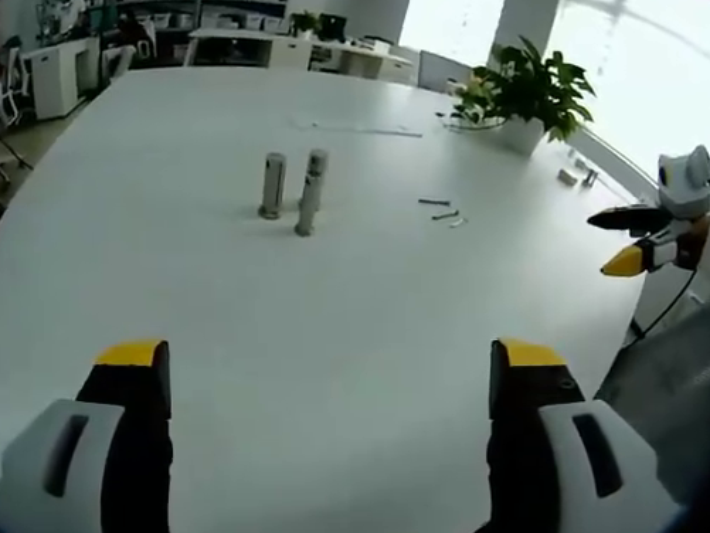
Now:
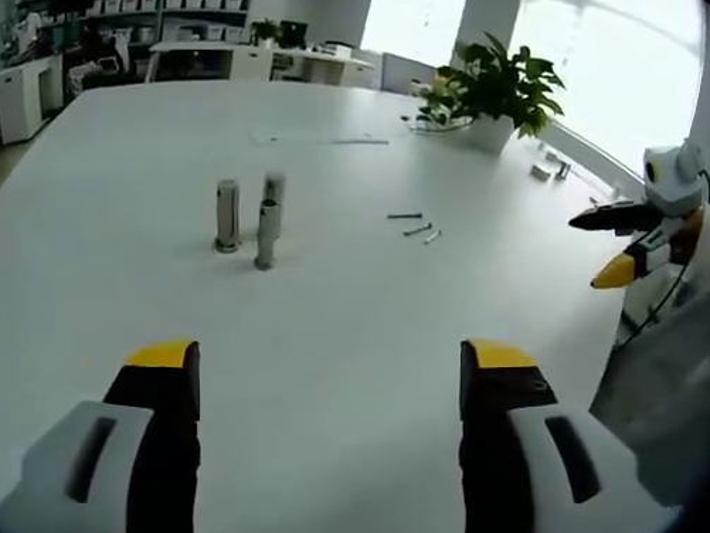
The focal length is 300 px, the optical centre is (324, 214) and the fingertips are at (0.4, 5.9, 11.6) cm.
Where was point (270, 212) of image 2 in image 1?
[314, 182]
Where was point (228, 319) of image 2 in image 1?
[267, 281]
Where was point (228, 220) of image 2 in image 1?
[274, 190]
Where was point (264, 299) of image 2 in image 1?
[302, 265]
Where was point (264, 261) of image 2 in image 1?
[304, 228]
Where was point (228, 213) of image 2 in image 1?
[275, 183]
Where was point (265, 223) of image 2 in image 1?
[309, 192]
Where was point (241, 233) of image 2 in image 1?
[284, 203]
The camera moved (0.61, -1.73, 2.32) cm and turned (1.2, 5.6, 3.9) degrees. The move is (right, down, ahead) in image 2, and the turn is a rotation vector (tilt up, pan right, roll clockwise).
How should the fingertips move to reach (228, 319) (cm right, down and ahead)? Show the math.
In image 1: (267, 281)
Lens distortion: too large to triangulate
Depth ≈ 20.4 cm
Right of the camera ≈ -7.0 cm
Down from the camera ≈ 7.7 cm
From the fingertips = (right, down, depth) − fingertips = (-7.0, 7.7, 20.4) − (0.4, 5.9, 11.6) = (-7.4, 1.8, 8.8) cm
Between the fingers? no
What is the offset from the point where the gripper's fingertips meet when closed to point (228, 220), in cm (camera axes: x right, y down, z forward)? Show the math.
In image 1: (274, 190)
Lens distortion: small
With the camera's turn undone = (274, 190) rotated by (-1.2, -5.6, -3.9) degrees = (242, 200)
Shift in y = 200 − 220 = -20 px
Pixels from centre = 200 − 214 = -14 px
Depth = (focal length × move down − pixels from centre × move ahead) ÷ shift = (300 × (-1.73) − (-14) × 2.32) ÷ (-20) = (-519 − (-32.48)) ÷ (-20) = -486.52 ÷ (-20) = 24.3 cm
Right of the camera ≈ -8.0 cm
Down from the camera ≈ 0.5 cm
From the fingertips = (right, down, depth) − fingertips = (-8.0, 0.5, 24.3) − (0.4, 5.9, 11.6) = (-8.4, -5.4, 12.7) cm
Between the fingers? no
